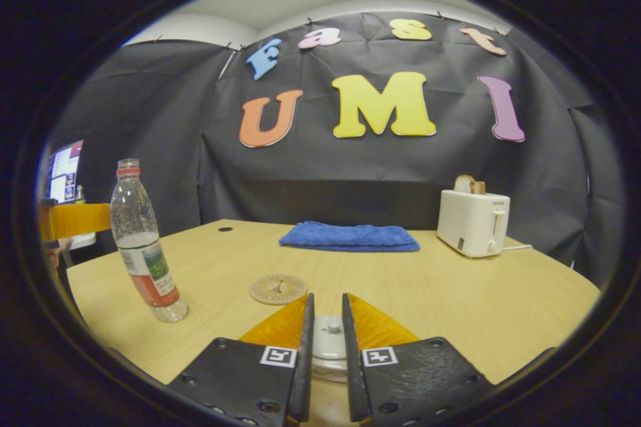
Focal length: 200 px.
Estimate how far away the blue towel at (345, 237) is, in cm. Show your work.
Physical span: about 33.7 cm
Edge pixels: (286, 234), (415, 241)
Span in the image = sqrt((415 - 286)^2 + (241 - 234)^2) = 129 px
Distance = focal length * physical span / span in the image = 200 * 33.7 / 129 = 52.2 cm
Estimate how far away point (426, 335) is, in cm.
16.0
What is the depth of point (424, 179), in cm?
54.0
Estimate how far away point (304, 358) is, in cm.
6.5
